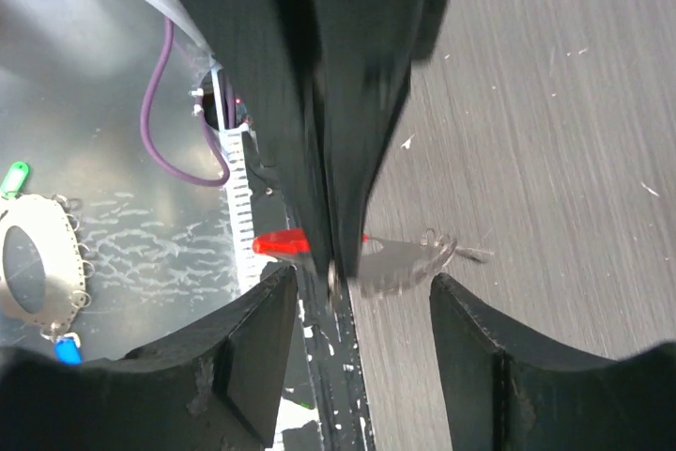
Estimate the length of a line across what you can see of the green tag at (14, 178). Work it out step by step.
Real size ≈ 5.0 cm
Edges: (5, 198), (23, 162)
Size in pixels = sqrt((23 - 5)^2 + (198 - 162)^2) = 40 px
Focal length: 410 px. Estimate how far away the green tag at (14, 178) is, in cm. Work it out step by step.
Distance from the camera = focal length * real size / size in pixels = 410 * 5.0 / 40 = 51.2 cm
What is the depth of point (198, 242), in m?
0.50
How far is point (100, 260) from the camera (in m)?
0.50
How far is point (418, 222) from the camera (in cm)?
48.8
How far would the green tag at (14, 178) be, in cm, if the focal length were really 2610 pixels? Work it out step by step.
Distance from the camera = focal length * real size / size in pixels = 2610 * 5.0 / 40 = 326.2 cm
